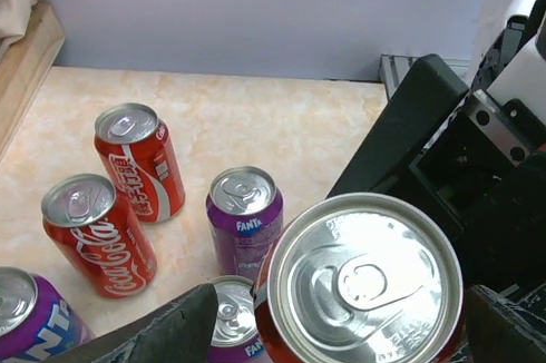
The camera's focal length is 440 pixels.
Imagine showing someone this image flipped left-to-right; which object would they see farther right, the purple can at 26,323 or the red can at 133,140?
Answer:
the purple can
If the photo were cut along a vertical line running between the purple can at 26,323 and the red can at 133,140, which piece would hold the purple can at 26,323, the left or right one?
Answer:
left
If you swept your eyes down from the top edge of the picture, which of the purple can at 26,323 or the red can at 133,140 would you come to first?
Answer:
the red can
